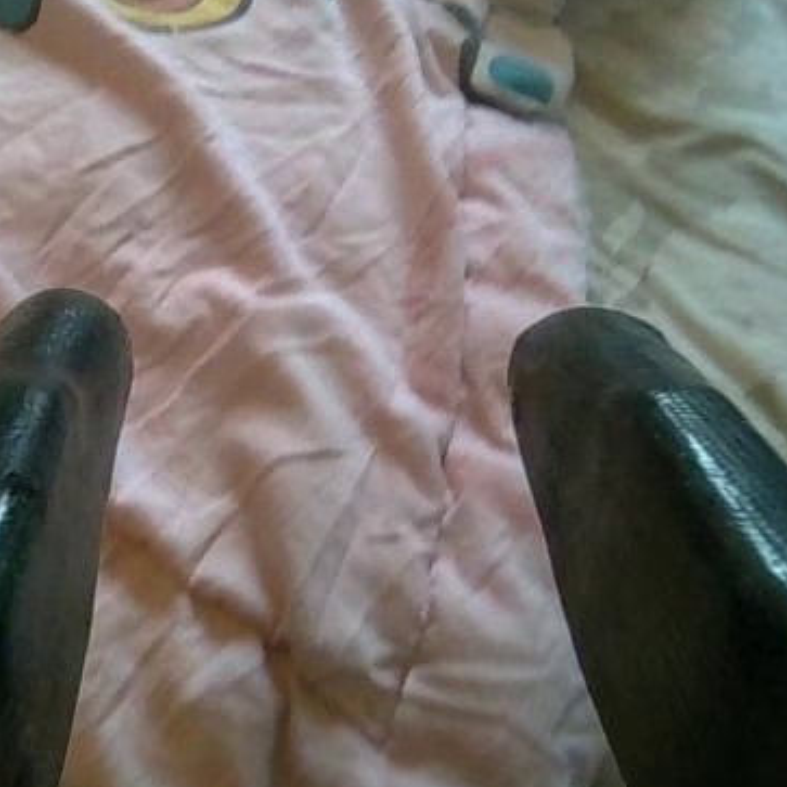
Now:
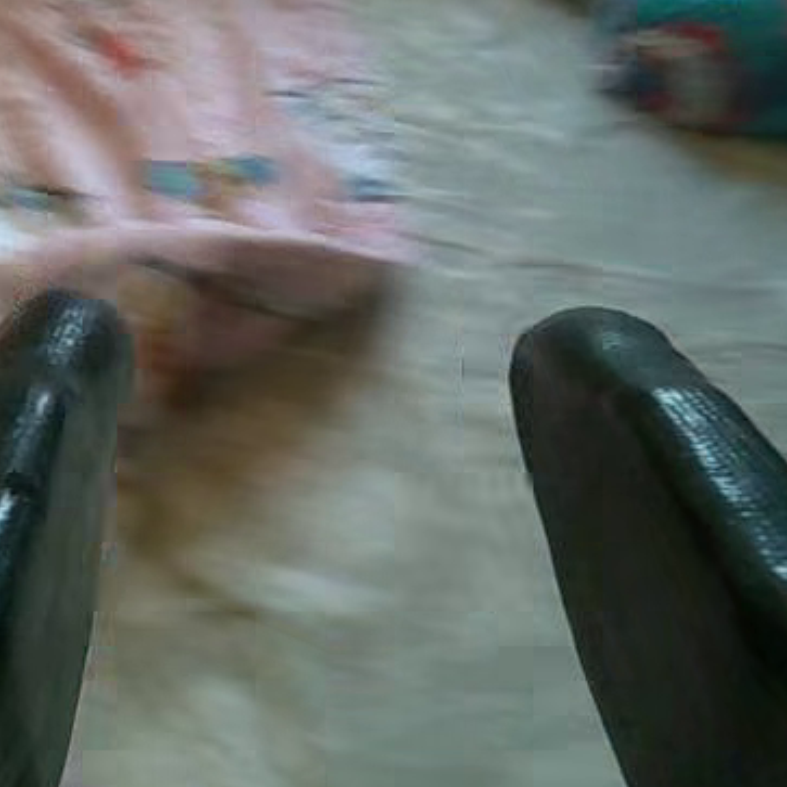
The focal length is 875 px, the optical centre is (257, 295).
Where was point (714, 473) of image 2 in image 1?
on the gripper
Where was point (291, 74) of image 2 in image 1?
out of view
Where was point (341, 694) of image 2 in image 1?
out of view
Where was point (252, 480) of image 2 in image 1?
[668, 39]
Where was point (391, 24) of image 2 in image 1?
out of view
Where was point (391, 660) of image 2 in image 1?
out of view
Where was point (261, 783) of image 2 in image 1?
out of view
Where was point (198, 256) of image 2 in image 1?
out of view
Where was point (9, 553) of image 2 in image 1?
on the gripper
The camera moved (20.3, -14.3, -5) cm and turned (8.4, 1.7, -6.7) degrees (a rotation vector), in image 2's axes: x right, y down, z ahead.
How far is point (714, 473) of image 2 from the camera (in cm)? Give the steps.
In image 1: it moves with the camera, so can't triangulate
Depth by eye ~ 6.7 cm
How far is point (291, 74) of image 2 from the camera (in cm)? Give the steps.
In image 1: out of view, so can't triangulate
Depth by eye ~ 84.8 cm
